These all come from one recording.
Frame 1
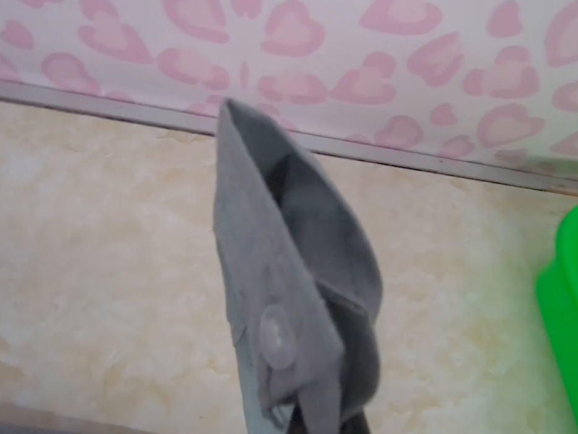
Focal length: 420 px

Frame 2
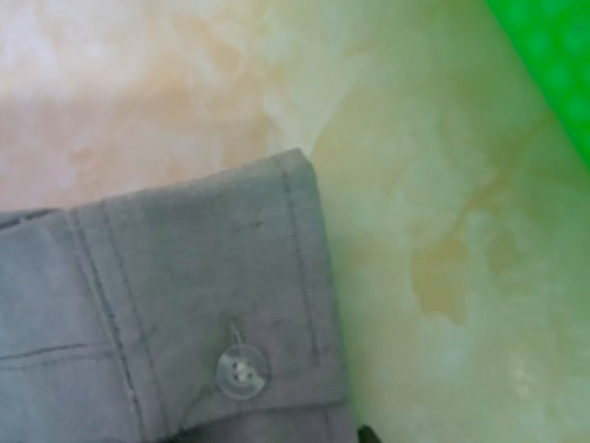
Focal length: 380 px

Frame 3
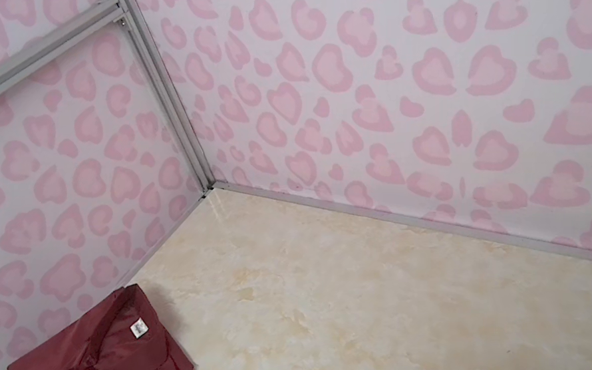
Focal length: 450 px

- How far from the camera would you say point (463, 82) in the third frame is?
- Around 624 mm.
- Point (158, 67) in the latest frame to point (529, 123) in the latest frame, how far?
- Around 680 mm.
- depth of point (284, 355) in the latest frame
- Around 628 mm.
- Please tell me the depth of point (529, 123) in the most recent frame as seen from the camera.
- Around 605 mm.
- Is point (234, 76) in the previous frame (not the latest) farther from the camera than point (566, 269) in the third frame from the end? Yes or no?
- No.
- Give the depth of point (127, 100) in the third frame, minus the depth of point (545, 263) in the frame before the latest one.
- 812 mm.
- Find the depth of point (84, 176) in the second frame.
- Around 99 mm.
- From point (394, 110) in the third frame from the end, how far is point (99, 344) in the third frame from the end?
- Around 363 mm.
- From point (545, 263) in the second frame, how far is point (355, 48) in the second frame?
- Around 69 mm.
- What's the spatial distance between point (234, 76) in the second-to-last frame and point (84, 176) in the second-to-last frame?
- Around 48 mm.
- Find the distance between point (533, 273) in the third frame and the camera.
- Around 626 mm.
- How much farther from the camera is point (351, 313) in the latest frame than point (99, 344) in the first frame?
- 276 mm.
